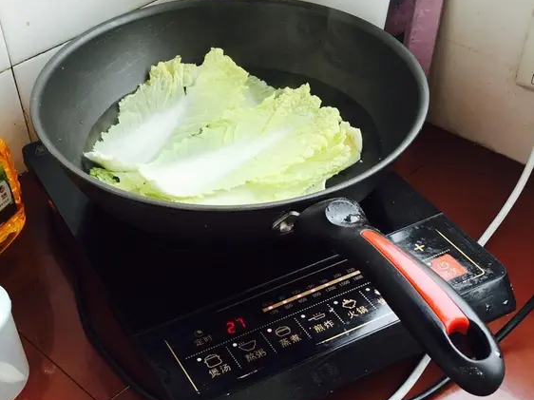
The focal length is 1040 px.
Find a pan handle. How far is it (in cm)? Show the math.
Position in the image: (411, 295)
Edge pixels: (318, 201), (501, 382)
Size in the image = sqrt((501 - 318)^2 + (382 - 201)^2) = 257 px
Real size: about 15.4 cm
Depth = focal length * real size / size in the image = 1040 * 15.4 / 257 = 62.3 cm
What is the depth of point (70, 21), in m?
0.879
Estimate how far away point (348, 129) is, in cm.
81.6
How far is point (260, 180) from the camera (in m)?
0.778
